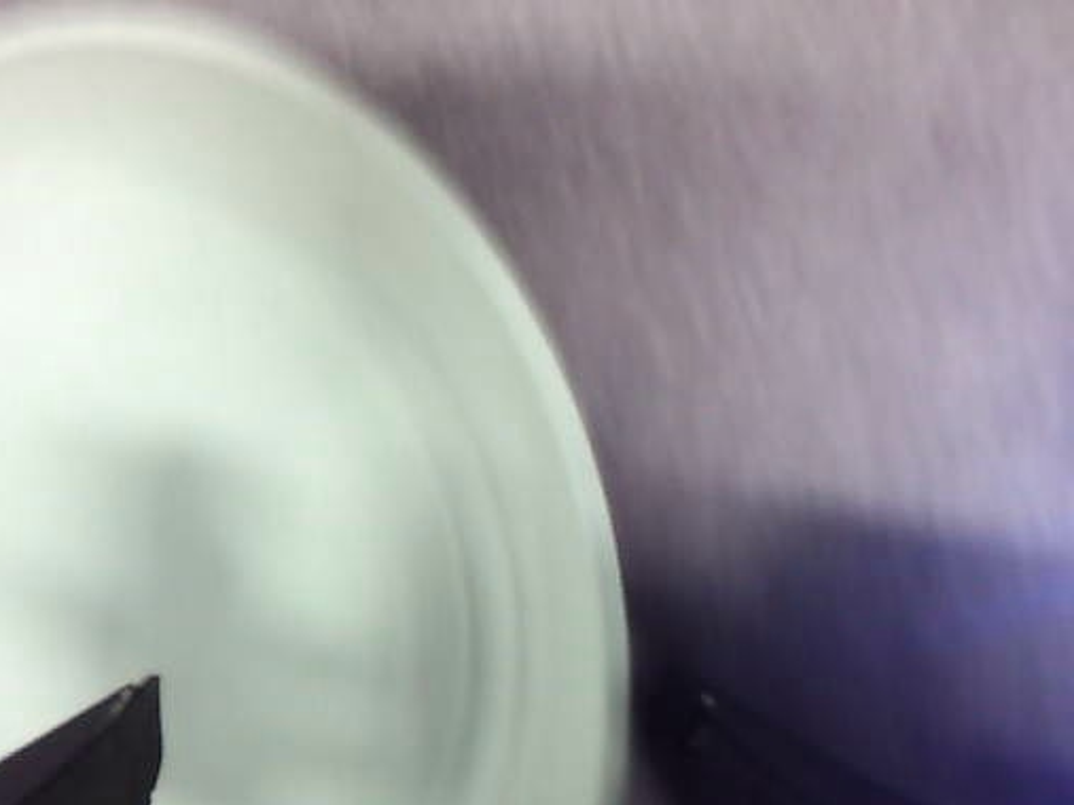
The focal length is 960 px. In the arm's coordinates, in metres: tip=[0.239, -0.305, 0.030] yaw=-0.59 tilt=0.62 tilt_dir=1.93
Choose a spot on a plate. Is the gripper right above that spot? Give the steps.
Plate: at (134, 369)
Where the gripper would land: (456, 687)
Offset right in the picture: about -0.061 m
Offset up in the picture: about 0.051 m
Picture right, in the arm's axes = (cos(yaw), sin(yaw)) = (cos(-0.59), sin(-0.59)) = (0.831, -0.556)
Picture up, in the arm's axes = (-sin(yaw), cos(yaw)) = (0.556, 0.831)
Move = offset right * picture right + offset up * picture up = -0.061 * (0.831, -0.556) + 0.051 * (0.556, 0.831) = (-0.022, 0.076) m
New position = tip + move = (0.239, -0.305) + (-0.022, 0.076) = (0.217, -0.229) m
Length of the move = sqrt((-0.022)^2 + 0.076^2) = 0.079 m
Lined up (within 0.02 m)? 0.079 >= 0.02, so no
